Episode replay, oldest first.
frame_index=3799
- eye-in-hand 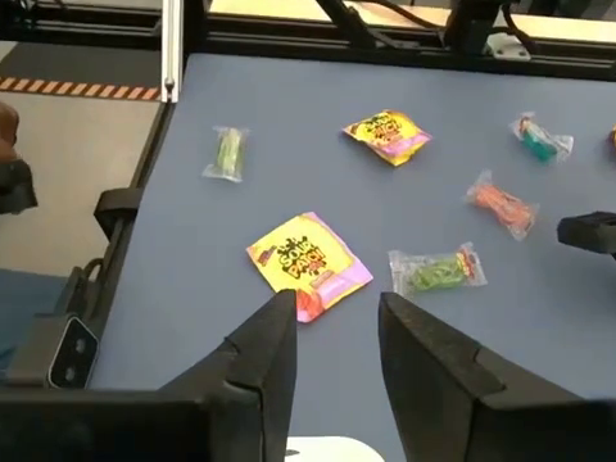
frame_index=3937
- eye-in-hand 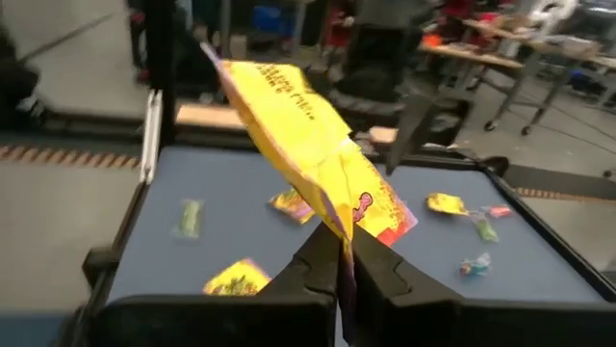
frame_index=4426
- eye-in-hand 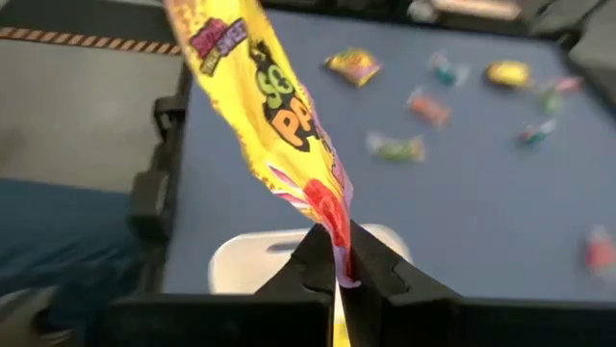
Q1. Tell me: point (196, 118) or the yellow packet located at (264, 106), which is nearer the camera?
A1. It's the yellow packet located at (264, 106).

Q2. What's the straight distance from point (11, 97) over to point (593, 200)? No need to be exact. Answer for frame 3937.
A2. Straight line: 3644 millimeters.

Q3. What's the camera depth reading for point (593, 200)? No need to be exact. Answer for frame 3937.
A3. About 2662 millimeters from the camera.

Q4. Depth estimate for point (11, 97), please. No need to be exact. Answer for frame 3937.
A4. The camera is 500 millimeters from point (11, 97).

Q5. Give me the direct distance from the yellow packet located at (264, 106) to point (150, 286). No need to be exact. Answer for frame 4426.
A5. They're about 250 millimeters apart.

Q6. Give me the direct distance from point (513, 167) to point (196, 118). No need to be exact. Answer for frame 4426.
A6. It comes to 427 millimeters.

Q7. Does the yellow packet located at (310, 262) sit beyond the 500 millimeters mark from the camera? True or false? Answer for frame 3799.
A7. False

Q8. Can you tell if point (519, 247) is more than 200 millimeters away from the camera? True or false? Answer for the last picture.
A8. True

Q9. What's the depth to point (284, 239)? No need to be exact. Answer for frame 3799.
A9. I'd estimate 348 millimeters.

